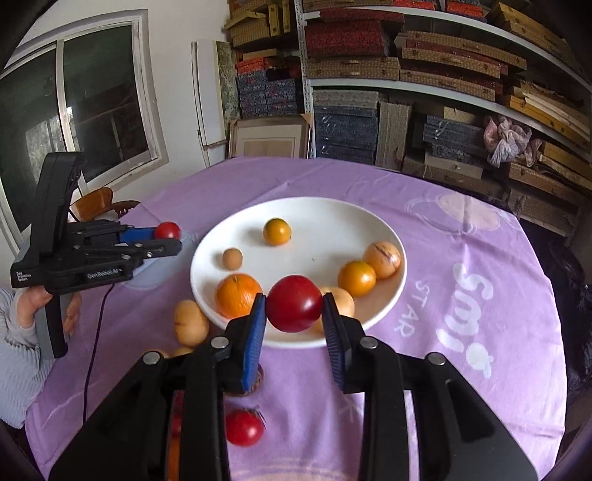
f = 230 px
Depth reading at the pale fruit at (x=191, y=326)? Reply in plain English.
The pale fruit at (x=191, y=326) lies at roughly 7.5 inches from the camera.
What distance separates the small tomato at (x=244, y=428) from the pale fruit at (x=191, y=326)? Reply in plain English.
Going straight from the small tomato at (x=244, y=428) to the pale fruit at (x=191, y=326) covers 4.3 inches.
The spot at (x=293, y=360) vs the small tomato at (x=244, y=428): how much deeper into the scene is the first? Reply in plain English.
From the camera, the spot at (x=293, y=360) is more distant than the small tomato at (x=244, y=428) by 2.9 inches.
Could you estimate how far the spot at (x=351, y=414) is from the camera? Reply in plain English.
The range from the camera to the spot at (x=351, y=414) is 5.7 inches.
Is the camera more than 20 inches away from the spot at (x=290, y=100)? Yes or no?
yes
